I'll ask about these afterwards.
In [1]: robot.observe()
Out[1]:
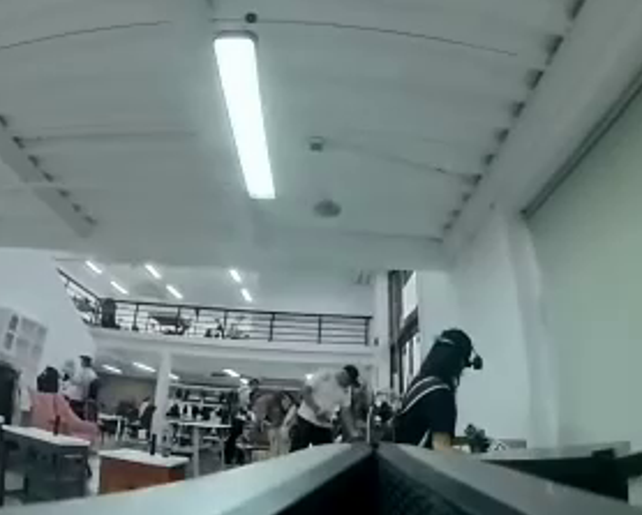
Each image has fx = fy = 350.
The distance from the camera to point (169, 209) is 305 cm.
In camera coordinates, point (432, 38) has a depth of 153 cm.
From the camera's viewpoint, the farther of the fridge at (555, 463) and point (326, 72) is point (326, 72).
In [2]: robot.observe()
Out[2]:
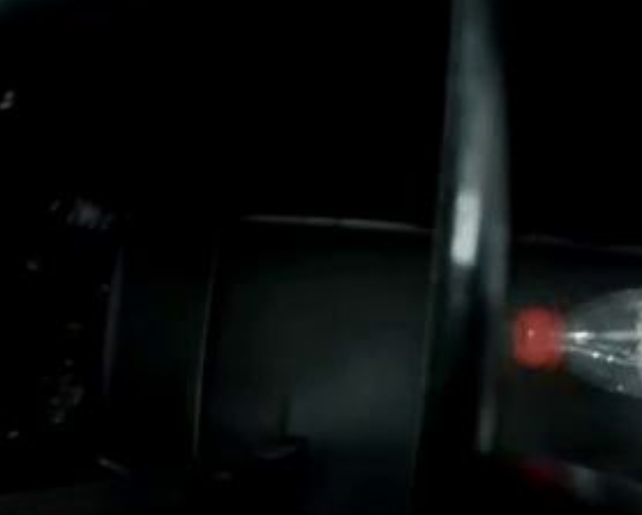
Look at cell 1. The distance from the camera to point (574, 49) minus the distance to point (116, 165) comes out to -123 cm.
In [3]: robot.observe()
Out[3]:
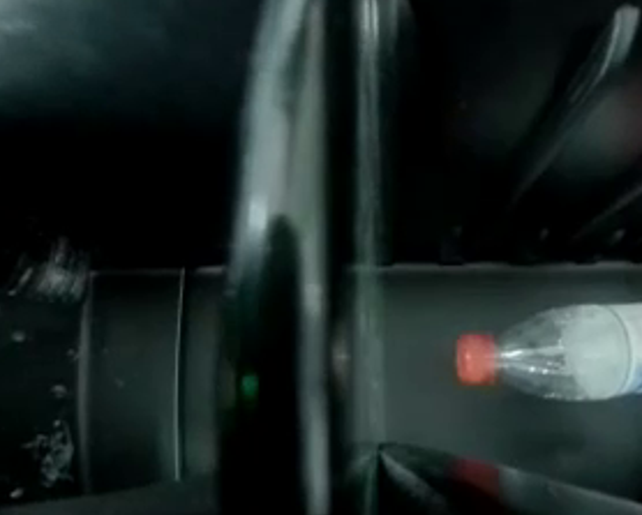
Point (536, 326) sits 19 cm from the camera.
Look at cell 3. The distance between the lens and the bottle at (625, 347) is 16 cm.
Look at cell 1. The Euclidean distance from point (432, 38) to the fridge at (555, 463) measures 182 cm.
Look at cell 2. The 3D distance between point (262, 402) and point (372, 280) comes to 14 cm.
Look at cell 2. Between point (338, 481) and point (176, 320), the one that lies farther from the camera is point (176, 320).
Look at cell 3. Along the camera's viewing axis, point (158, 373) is 33 cm out.
